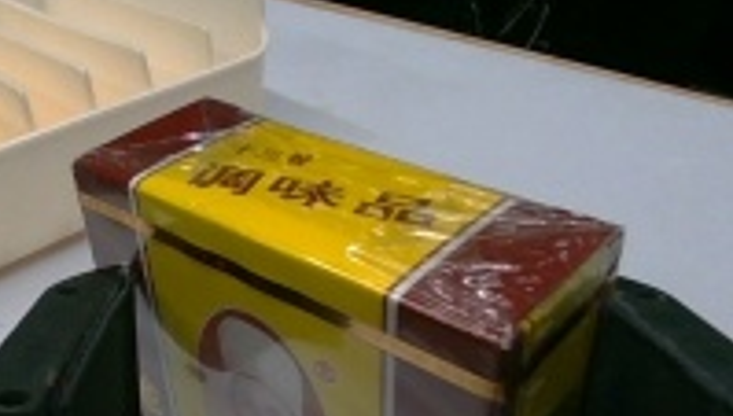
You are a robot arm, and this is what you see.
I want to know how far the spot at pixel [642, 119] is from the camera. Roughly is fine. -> Approximately 403 mm.
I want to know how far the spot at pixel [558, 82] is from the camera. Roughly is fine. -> Approximately 439 mm.
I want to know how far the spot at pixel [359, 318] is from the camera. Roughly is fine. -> Approximately 76 mm.
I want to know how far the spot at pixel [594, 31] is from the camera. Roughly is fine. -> Approximately 1924 mm.
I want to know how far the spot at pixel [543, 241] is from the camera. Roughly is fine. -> Approximately 82 mm.
